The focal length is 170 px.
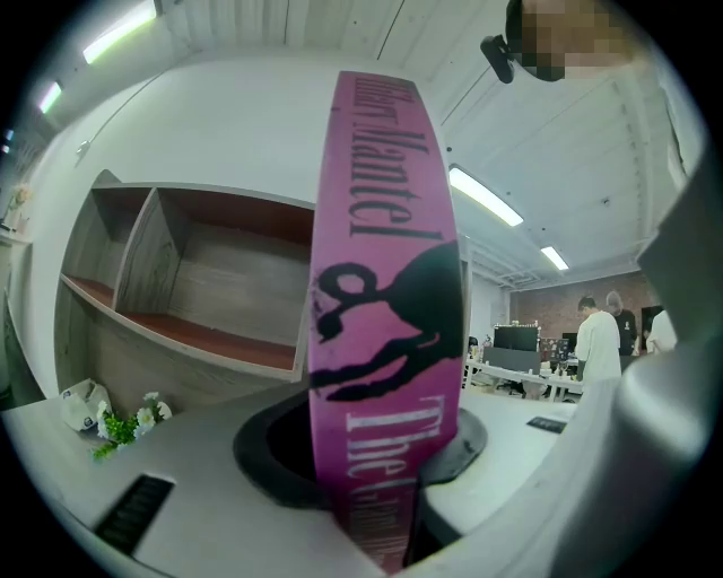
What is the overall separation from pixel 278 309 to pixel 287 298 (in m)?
0.028

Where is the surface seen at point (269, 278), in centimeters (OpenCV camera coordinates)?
(-18.2, -2.1, 31.1)

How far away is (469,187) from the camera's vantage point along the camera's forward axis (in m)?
1.322

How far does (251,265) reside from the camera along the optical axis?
0.303 metres

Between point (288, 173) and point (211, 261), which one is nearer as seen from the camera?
point (211, 261)

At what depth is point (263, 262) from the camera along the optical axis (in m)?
0.311

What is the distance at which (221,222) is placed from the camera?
273mm

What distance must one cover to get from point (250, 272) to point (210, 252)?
0.103m

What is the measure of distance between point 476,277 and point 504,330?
2431 millimetres

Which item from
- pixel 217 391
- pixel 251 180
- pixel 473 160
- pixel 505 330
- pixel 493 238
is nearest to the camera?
pixel 217 391

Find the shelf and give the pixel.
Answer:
[193, 272]

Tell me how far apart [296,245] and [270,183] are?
18.5cm

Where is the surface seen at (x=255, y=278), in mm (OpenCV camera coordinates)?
(-209, -21, 303)

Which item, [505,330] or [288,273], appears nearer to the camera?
[288,273]

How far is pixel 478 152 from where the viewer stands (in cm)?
128.1

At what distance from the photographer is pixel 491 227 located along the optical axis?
90.85 inches

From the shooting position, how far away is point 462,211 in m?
2.170

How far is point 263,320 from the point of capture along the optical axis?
29.7 cm
